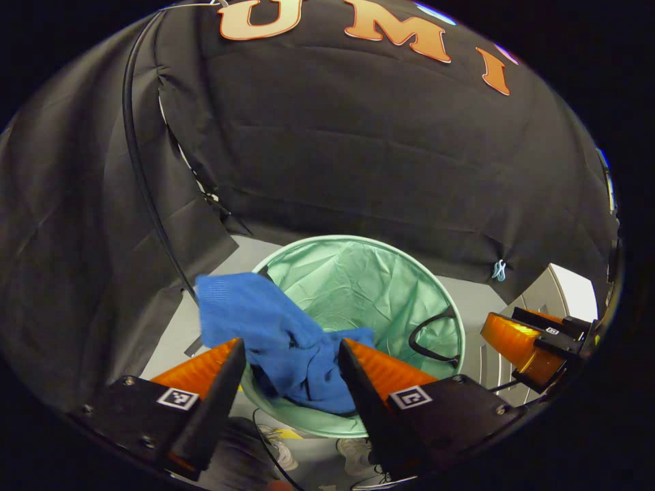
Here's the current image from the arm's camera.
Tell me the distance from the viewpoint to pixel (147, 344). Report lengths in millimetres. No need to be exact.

It's roughly 593 mm from the lens.

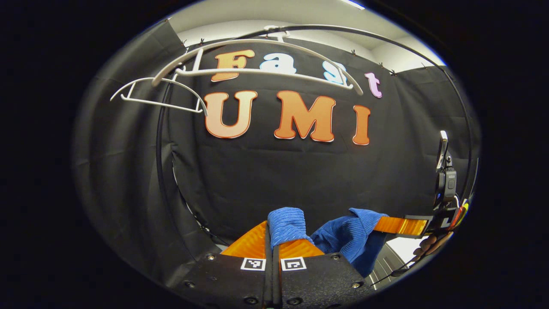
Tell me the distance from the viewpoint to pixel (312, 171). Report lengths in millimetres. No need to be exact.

It's roughly 761 mm from the lens.

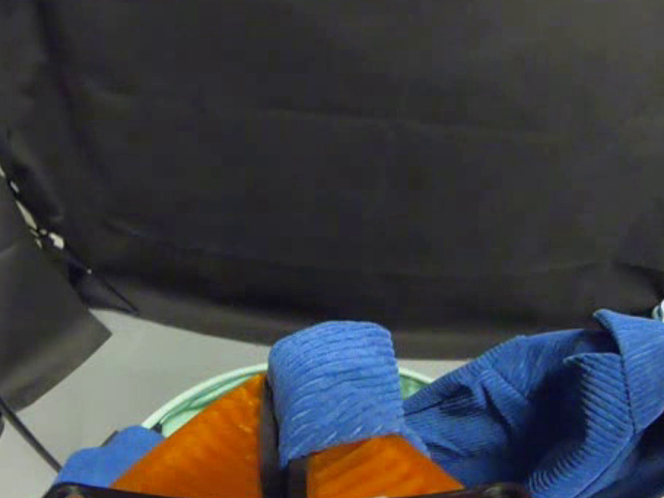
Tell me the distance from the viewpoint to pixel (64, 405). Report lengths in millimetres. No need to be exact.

It's roughly 840 mm from the lens.

